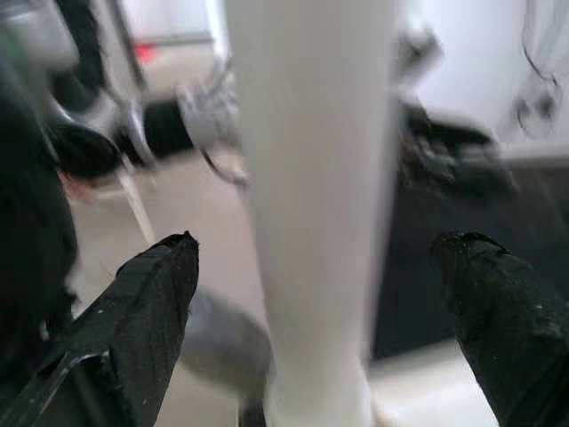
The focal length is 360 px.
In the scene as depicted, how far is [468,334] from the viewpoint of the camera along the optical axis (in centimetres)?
8.4

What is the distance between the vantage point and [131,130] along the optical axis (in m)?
0.320

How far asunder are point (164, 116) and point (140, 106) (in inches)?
1.17

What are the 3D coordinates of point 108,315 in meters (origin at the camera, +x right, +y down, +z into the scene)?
(-0.032, 0.019, 0.065)

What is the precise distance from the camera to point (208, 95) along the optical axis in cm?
29.5

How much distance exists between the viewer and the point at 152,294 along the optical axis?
0.242 ft

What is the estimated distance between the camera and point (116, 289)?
7.2cm

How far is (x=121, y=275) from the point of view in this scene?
0.077 meters

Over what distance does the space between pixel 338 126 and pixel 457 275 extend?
0.047 m

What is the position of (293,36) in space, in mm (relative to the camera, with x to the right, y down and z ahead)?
(2, -37, 76)

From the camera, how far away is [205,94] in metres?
0.297

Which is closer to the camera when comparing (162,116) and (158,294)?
(158,294)

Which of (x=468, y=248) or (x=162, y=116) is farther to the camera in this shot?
(x=162, y=116)

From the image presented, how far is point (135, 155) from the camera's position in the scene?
0.331 meters

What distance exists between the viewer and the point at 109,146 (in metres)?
0.324

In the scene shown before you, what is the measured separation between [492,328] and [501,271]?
12 millimetres

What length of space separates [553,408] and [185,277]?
7.8cm

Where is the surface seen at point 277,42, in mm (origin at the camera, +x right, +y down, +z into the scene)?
(-2, -36, 78)

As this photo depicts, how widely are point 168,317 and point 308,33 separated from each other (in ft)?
0.218

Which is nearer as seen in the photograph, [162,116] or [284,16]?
[284,16]
